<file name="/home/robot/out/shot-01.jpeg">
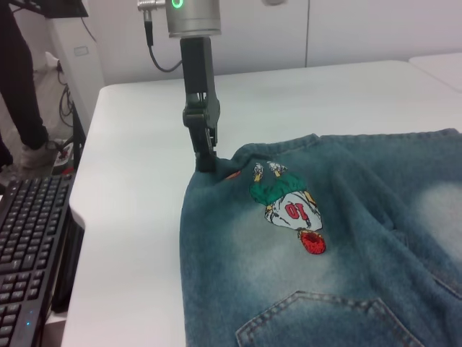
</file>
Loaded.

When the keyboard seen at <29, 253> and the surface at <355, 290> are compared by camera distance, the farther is the keyboard seen at <29, 253>.
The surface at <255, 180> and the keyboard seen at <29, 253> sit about 39.4 centimeters from each other.
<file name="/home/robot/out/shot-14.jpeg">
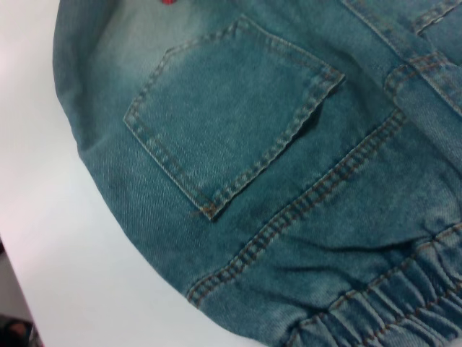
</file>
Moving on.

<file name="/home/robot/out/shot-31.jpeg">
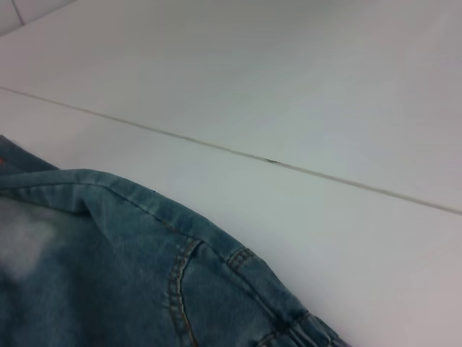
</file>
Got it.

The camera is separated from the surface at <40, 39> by 84.6 centimeters.
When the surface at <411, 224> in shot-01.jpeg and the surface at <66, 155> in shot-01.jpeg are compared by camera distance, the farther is the surface at <66, 155> in shot-01.jpeg.
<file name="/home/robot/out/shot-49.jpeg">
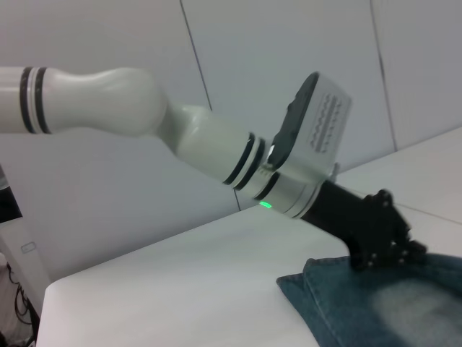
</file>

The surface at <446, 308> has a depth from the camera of 43.3 centimeters.
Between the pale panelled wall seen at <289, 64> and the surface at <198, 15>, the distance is 19.6 centimeters.
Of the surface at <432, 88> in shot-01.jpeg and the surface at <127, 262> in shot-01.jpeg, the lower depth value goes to the surface at <127, 262> in shot-01.jpeg.
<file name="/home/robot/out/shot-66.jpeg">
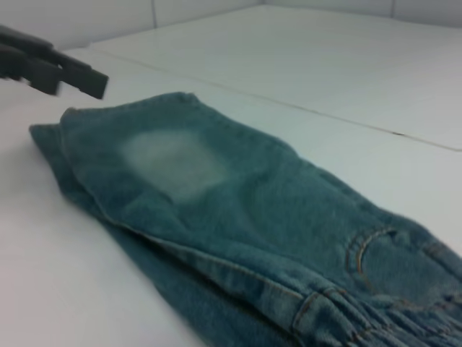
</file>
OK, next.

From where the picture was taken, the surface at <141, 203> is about 37.4 centimeters away.
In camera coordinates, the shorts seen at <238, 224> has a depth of 34.6 centimeters.
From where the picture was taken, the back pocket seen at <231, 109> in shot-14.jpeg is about 29.2 centimeters away.
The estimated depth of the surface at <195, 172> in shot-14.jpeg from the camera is 27.7 centimeters.
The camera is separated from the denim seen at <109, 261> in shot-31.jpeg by 36.4 centimeters.
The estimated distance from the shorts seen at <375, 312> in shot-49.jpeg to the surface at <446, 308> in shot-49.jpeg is 6.9 centimeters.
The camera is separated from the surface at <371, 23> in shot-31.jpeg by 70.2 centimeters.
